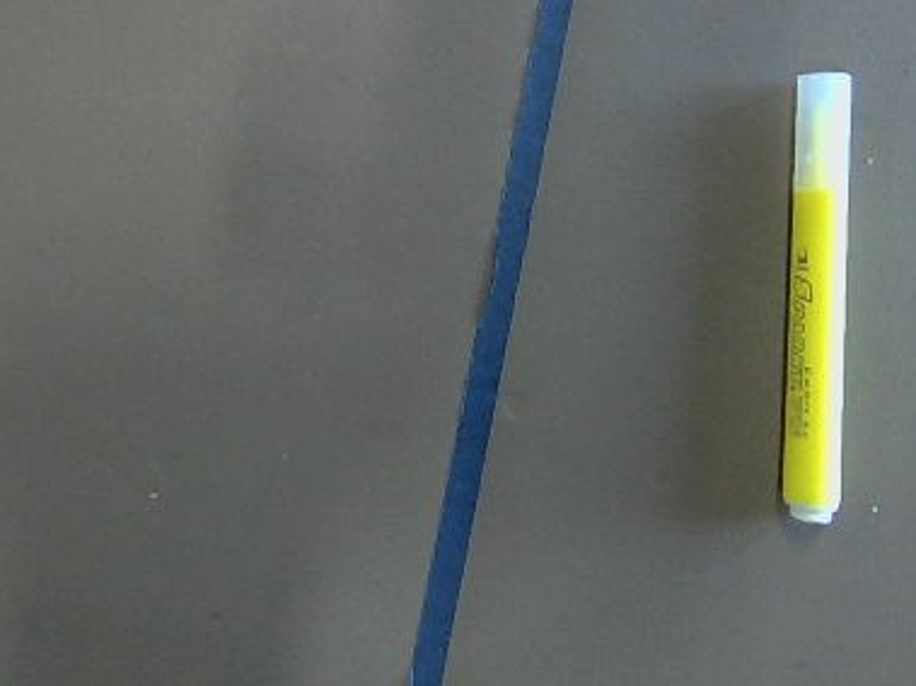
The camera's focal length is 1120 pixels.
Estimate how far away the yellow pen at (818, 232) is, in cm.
33.4
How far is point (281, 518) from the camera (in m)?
0.35
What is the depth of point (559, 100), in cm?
35.4
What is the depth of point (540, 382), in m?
0.35
